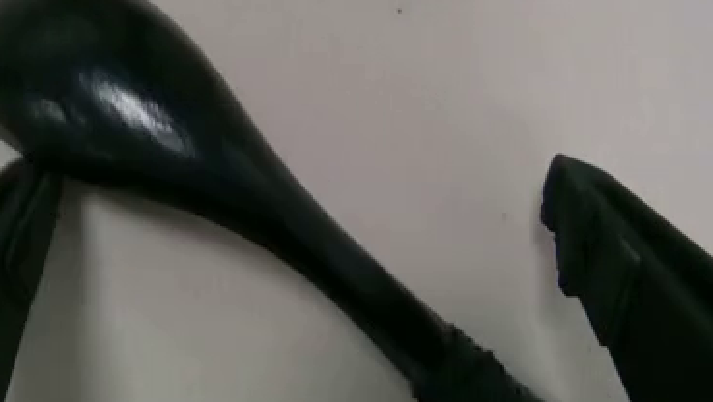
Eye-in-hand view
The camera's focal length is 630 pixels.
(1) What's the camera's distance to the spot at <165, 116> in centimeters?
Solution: 10.5
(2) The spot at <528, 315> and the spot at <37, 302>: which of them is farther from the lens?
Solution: spot at <528, 315>
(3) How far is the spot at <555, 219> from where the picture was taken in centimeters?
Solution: 12.8
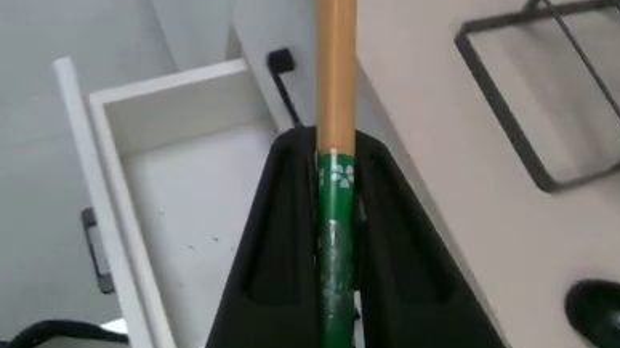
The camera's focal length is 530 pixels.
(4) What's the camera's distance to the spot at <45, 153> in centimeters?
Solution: 103.8
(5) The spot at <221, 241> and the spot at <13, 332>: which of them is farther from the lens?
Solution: spot at <13, 332>
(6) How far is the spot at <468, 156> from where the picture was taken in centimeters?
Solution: 30.0
